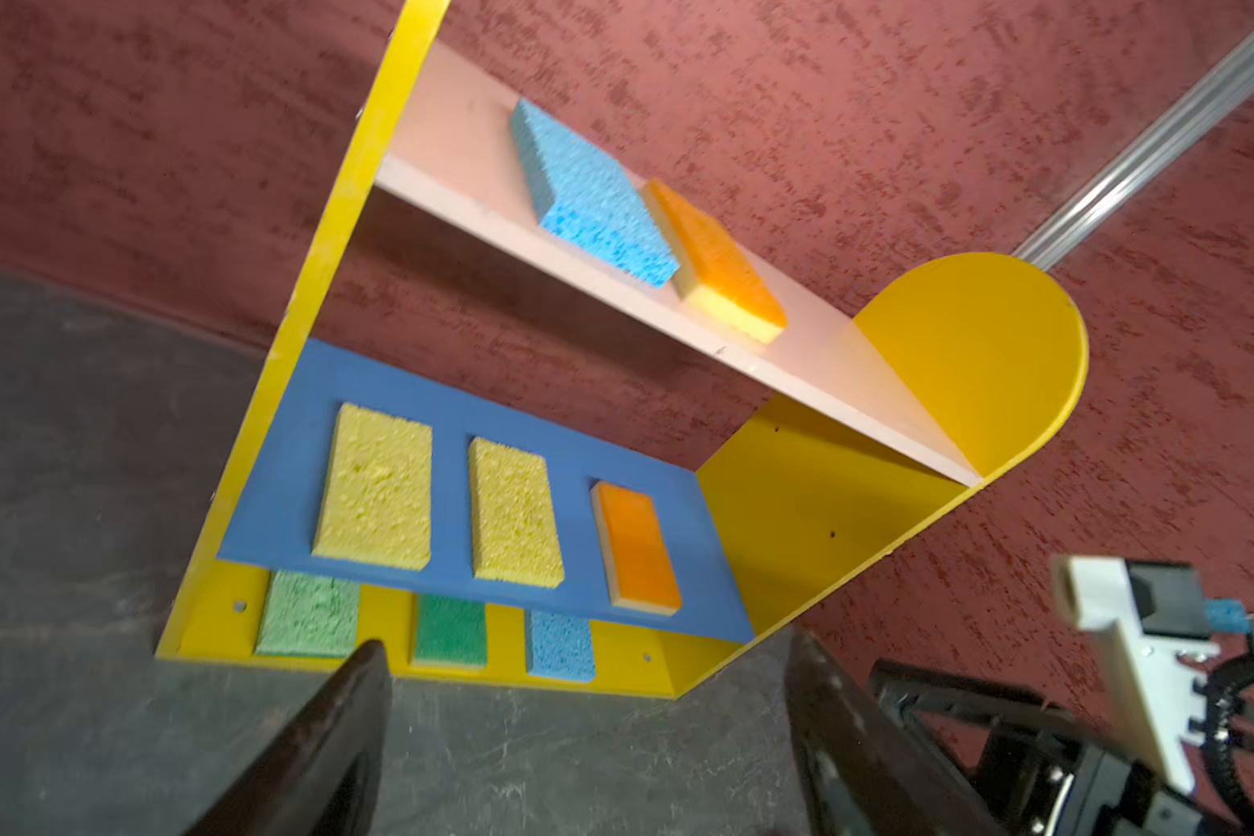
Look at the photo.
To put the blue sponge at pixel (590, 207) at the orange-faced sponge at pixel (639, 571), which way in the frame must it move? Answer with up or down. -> Down.
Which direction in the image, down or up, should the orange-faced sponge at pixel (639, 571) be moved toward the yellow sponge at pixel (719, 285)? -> Up.
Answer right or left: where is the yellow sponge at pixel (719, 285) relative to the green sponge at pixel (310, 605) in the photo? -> Right.
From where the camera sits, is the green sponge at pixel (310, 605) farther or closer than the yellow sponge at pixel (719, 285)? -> Farther.
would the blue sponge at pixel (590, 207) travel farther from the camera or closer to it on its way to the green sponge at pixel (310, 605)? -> Farther.
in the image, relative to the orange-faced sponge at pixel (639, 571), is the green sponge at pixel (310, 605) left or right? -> Left.
